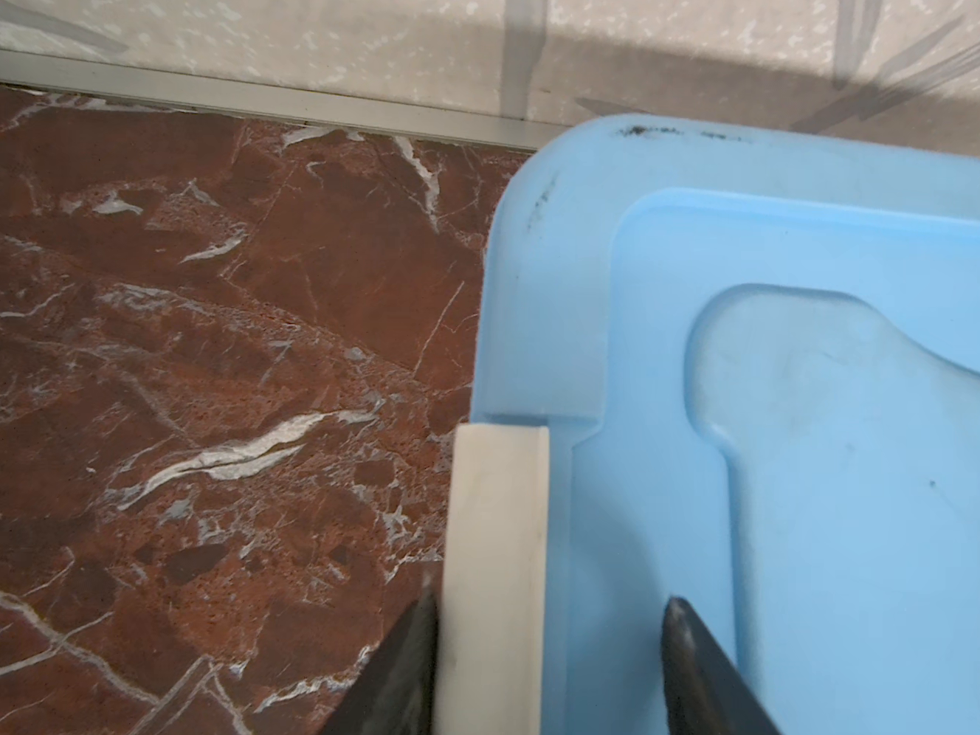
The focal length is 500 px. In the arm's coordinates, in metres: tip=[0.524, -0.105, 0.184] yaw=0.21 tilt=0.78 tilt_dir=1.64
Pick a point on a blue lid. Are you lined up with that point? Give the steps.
Blue lid: at (888, 380)
Going straight down, the gripper lands at: (545, 634)
Offset right in the picture ≈ 0.083 m
Offset up in the picture ≈ 0.049 m
Picture right, in the arm's axes = (cos(yaw), sin(yaw)) = (cos(0.21), sin(0.21)) = (0.978, 0.208)
Picture up, in the arm's axes = (-sin(yaw), cos(yaw)) = (-0.208, 0.978)
Move = offset right × picture right + offset up × picture up = 0.083 × (0.978, 0.208) + 0.049 × (-0.208, 0.978) = (0.071, 0.065) m
New position = tip + move = (0.524, -0.105) + (0.071, 0.065) = (0.595, -0.040) m
Distance to move = √(0.071² + 0.065²) = 0.096 m
Lined up (within 0.02 m)? 0.096 ≥ 0.02, so no
